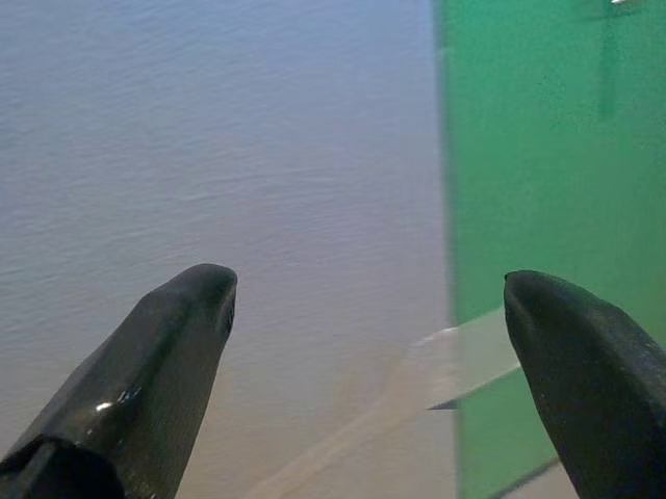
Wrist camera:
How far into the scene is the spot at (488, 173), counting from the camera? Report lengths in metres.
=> 0.205 meters
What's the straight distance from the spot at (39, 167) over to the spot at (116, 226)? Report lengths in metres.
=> 0.029 meters
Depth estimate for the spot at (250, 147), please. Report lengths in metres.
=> 0.161 meters
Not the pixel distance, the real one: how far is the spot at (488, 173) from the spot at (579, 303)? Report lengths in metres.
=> 0.146 meters
